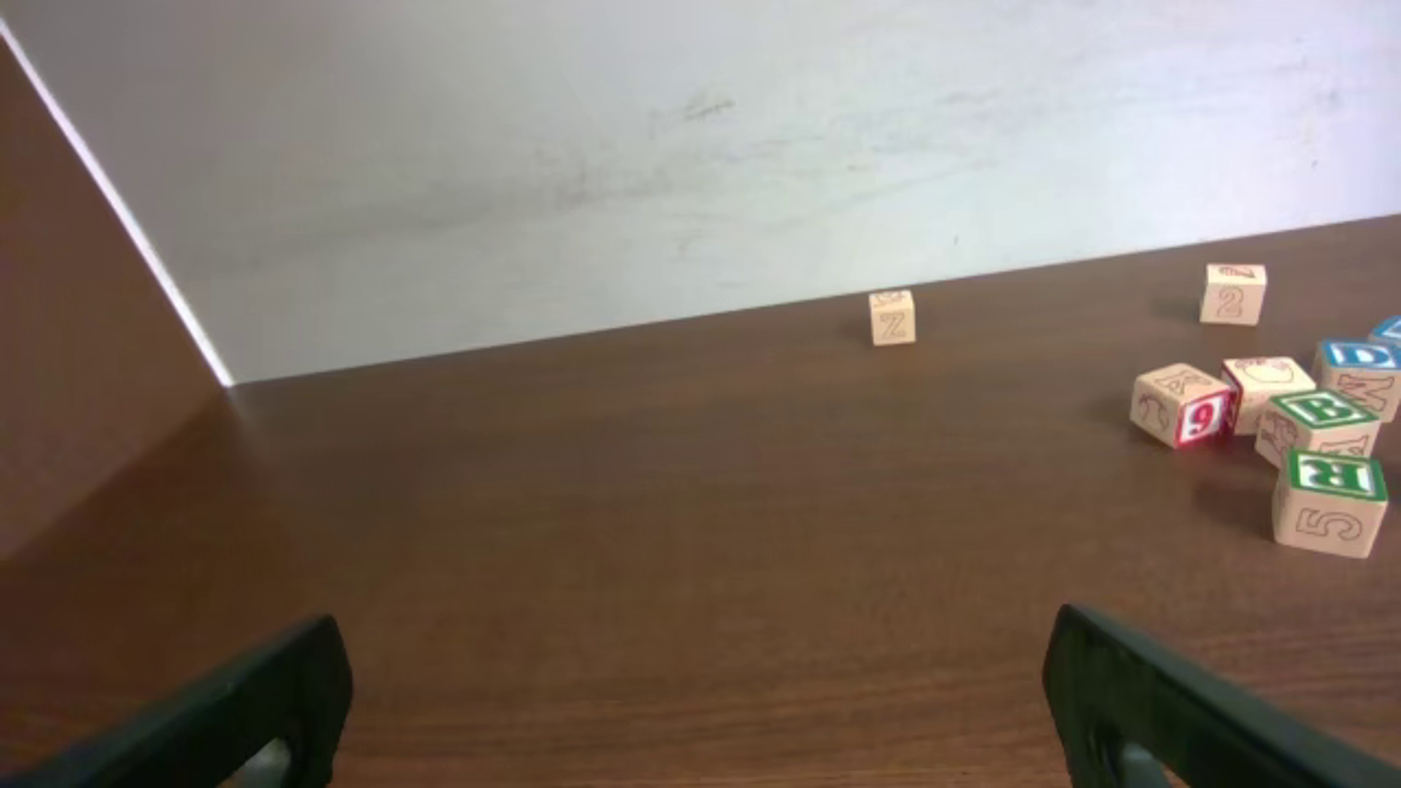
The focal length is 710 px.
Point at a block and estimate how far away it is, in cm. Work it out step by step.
Location: (1329, 489)
Edge pixels: (1323, 551), (1336, 455)
Apparent size = √((1336 - 1323)² + (551 - 455)²) = 97 px
Physical size ≈ 4.0 cm
Distance = focal length × physical size / apparent size = 710 × 4.0 / 97 = 29.3 cm
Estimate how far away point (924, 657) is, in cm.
28.4
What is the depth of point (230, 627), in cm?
38.5
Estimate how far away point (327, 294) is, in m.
0.661
